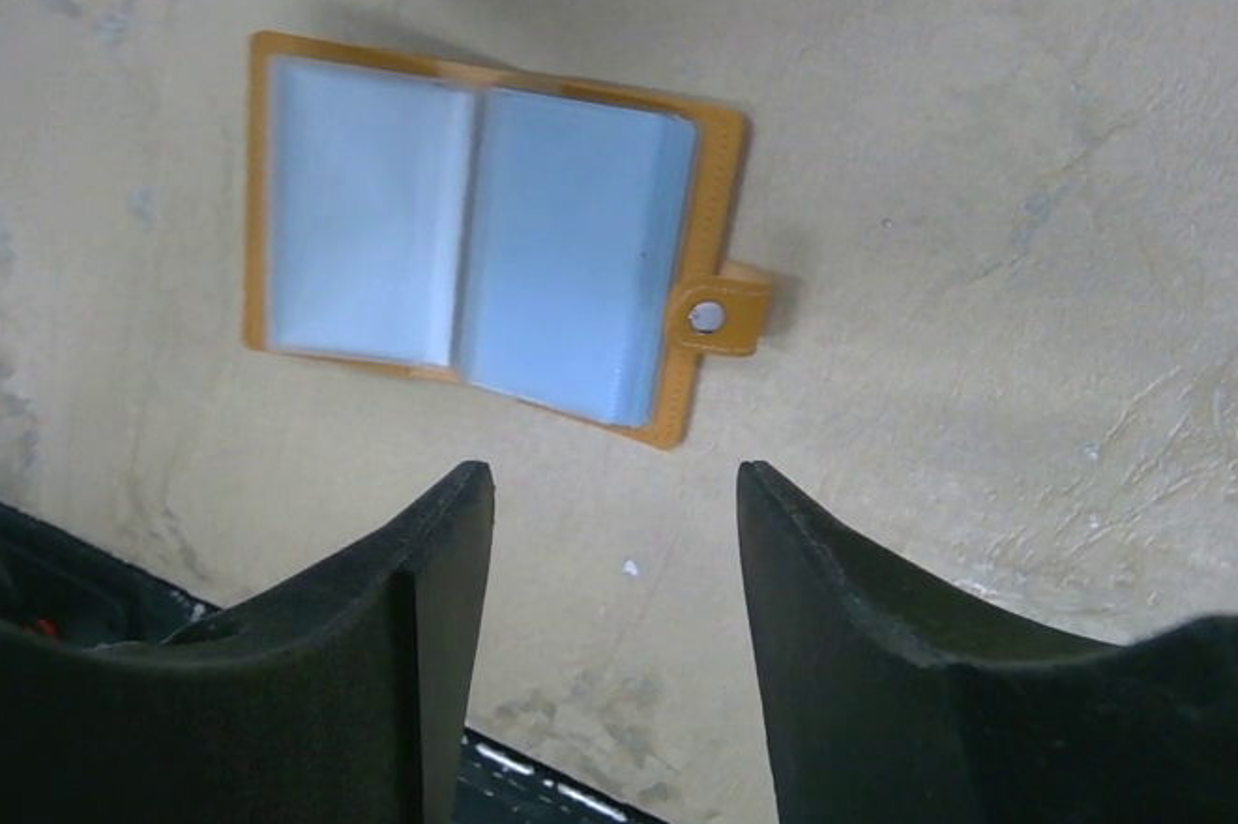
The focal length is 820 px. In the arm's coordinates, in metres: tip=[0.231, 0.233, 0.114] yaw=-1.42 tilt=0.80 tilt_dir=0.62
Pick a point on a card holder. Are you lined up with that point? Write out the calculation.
Card holder: pixel (487, 206)
Going straight down, the gripper lands at: (766, 379)
Error right in the image ≈ -0.085 m
Error up in the image ≈ 0.051 m
Image right, in the arm's axes = (cos(yaw), sin(yaw)) = (cos(-1.42), sin(-1.42)) = (0.150, -0.989)
Image up, in the arm's axes = (-sin(yaw), cos(yaw)) = (0.989, 0.150)
Move = error right × image right + error up × image up = -0.085 × (0.150, -0.989) + 0.051 × (0.989, 0.150) = (0.038, 0.092) m
New position = tip + move = (0.231, 0.233) + (0.038, 0.092) = (0.269, 0.325) m
Length of the move = √(0.038² + 0.092²) = 0.100 m
Lined up (within 0.02 m)? 0.100 ≥ 0.02, so no
